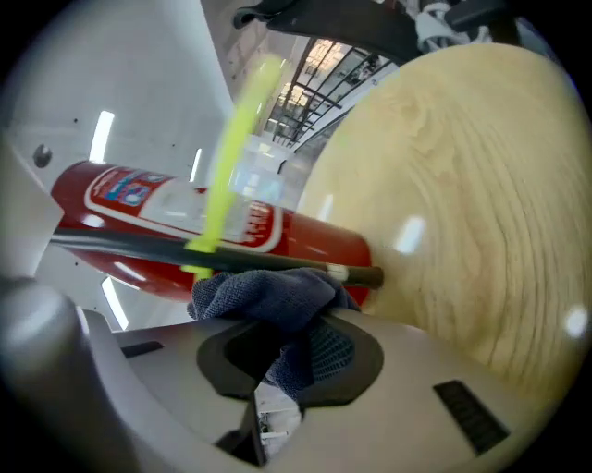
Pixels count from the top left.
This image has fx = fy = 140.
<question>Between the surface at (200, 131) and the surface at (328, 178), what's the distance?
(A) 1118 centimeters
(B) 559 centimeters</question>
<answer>B</answer>
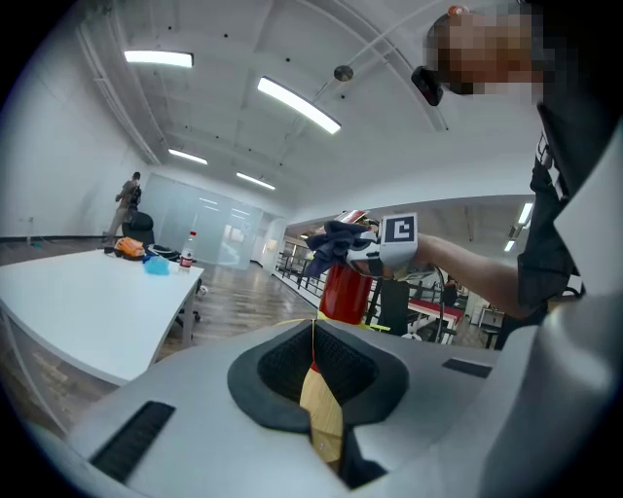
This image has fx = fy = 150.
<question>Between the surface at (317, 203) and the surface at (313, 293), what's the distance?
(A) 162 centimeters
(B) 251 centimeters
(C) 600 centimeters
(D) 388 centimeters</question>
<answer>B</answer>
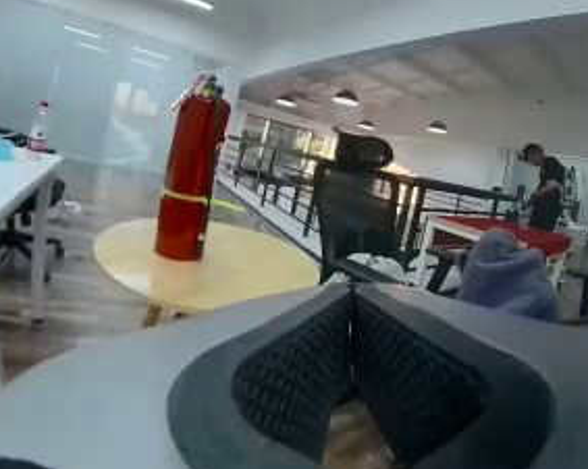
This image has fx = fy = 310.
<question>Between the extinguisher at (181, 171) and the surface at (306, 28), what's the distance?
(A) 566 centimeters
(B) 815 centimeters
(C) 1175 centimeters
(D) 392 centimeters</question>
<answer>D</answer>
